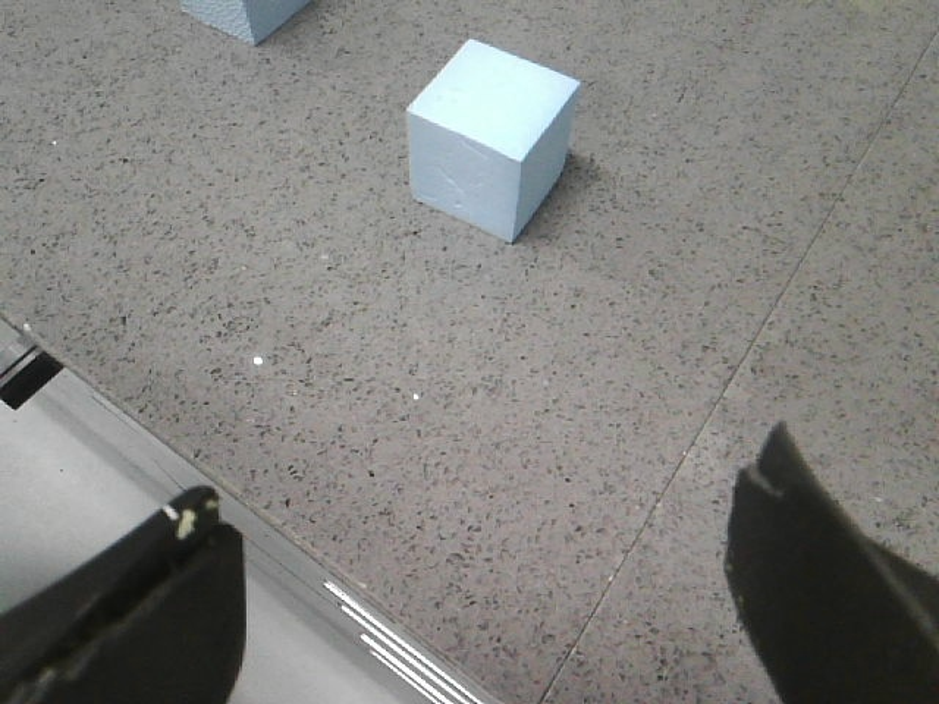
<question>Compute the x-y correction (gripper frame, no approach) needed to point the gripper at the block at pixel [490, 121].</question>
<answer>right: 7 millimetres, up: 47 millimetres</answer>
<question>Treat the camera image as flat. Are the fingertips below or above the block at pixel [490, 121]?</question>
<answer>below</answer>
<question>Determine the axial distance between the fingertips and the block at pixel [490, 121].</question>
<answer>239 millimetres</answer>
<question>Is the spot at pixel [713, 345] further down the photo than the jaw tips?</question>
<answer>no</answer>
